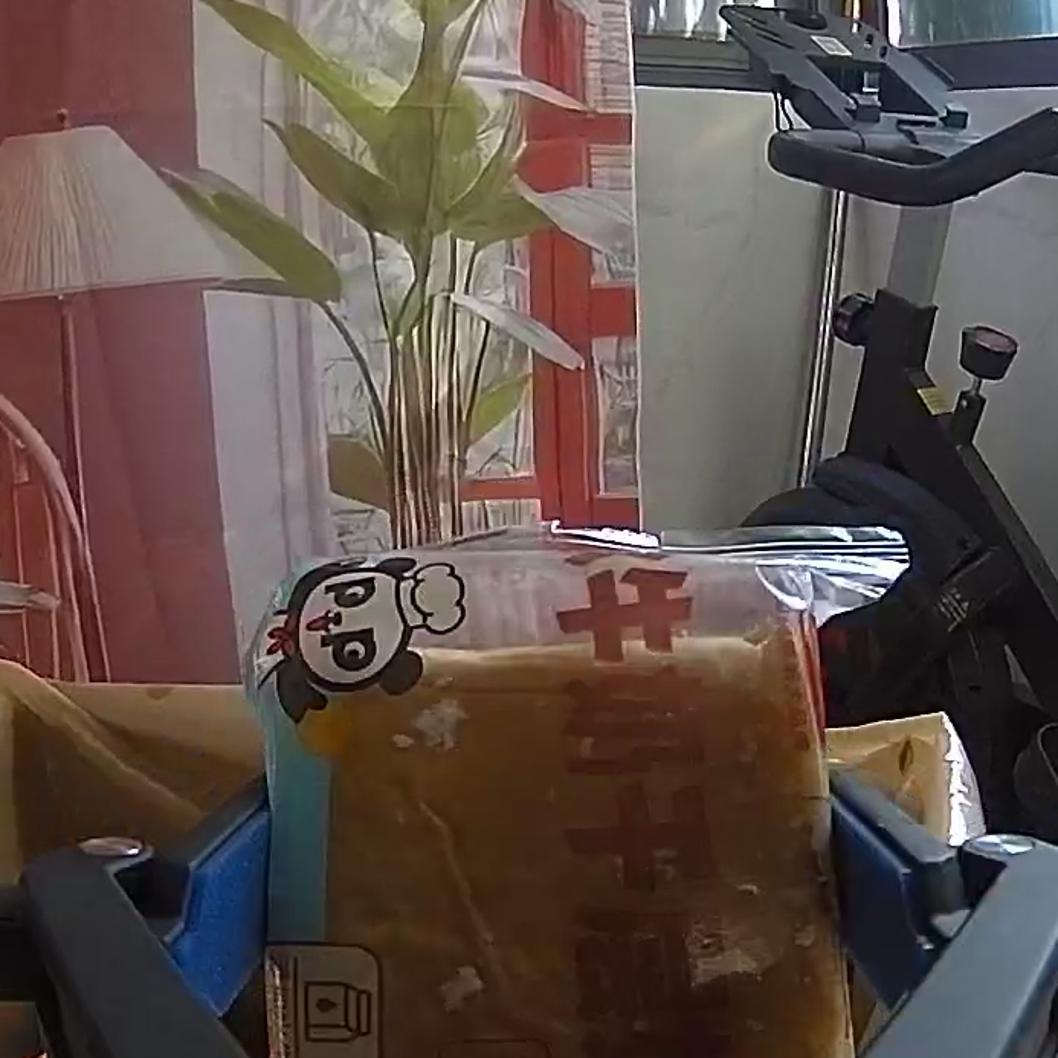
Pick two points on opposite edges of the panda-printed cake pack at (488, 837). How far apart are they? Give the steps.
Real size ≈ 5.9 cm
Endpoints: (274, 851), (825, 816)
Apparent size = sqrt((825 - 274)^2 + (851 - 816)^2) = 552 px
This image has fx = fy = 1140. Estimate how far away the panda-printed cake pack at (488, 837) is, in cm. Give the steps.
Depth = focal length * real size / apparent size = 1140 * 5.9 / 552 = 12.2 cm
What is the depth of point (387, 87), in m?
0.83
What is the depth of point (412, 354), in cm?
89.8
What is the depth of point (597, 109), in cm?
92.2
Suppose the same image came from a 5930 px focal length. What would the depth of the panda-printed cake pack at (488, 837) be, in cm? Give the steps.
Depth = focal length * real size / apparent size = 5930 * 5.9 / 552 = 63.4 cm
